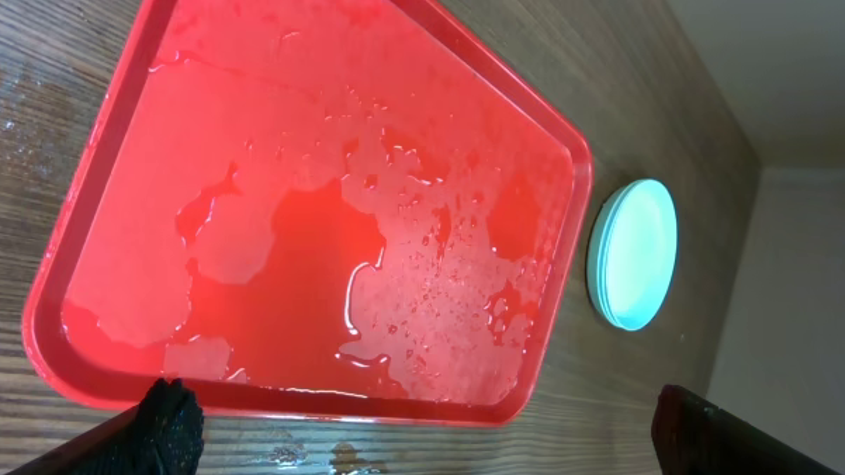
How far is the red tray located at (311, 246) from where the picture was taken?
299 millimeters.
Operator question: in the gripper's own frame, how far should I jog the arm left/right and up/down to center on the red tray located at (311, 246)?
75 millimeters to the left, then 58 millimeters down.
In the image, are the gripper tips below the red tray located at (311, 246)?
Yes.
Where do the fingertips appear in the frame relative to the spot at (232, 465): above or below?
Above.
